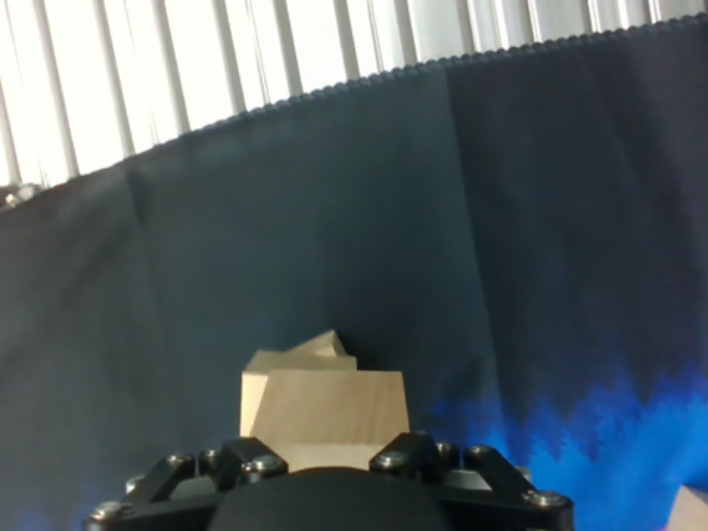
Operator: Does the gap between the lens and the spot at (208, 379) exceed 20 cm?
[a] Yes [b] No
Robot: a
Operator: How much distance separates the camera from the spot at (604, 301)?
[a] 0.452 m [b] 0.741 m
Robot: a
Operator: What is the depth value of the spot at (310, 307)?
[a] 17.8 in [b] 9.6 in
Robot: a
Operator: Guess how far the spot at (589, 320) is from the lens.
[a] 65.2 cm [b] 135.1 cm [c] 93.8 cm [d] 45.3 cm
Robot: d
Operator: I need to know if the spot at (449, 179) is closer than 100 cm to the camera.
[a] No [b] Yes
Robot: b
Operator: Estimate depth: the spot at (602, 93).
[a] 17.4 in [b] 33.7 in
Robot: a
